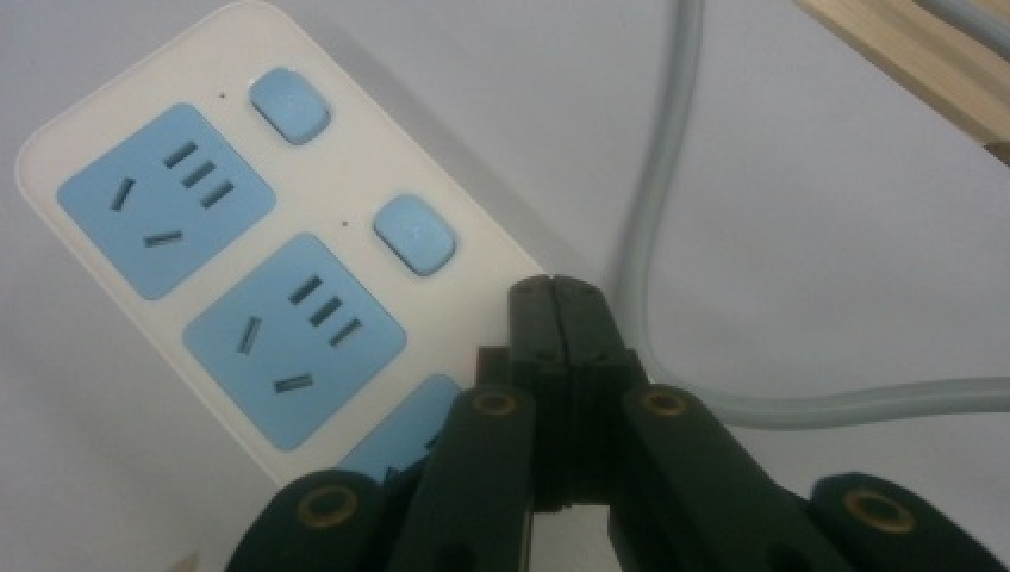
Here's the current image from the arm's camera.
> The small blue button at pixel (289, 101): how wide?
12 millimetres
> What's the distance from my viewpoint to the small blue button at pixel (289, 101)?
119 millimetres
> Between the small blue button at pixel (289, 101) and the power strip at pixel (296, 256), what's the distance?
37 millimetres
